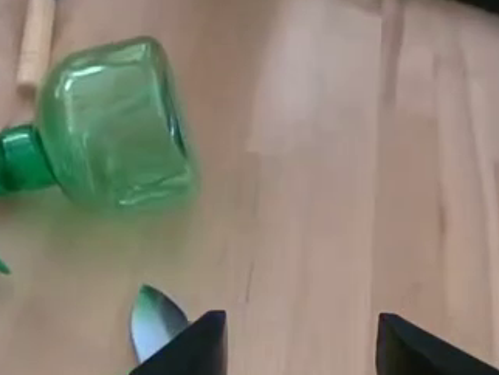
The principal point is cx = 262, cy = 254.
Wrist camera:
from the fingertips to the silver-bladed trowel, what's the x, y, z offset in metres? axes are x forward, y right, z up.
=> (0.160, -0.063, -0.019)
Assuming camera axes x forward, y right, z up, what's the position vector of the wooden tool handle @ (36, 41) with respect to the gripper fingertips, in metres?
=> (0.217, -0.156, 0.156)
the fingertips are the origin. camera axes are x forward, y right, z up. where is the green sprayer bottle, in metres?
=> (0.134, -0.087, 0.069)
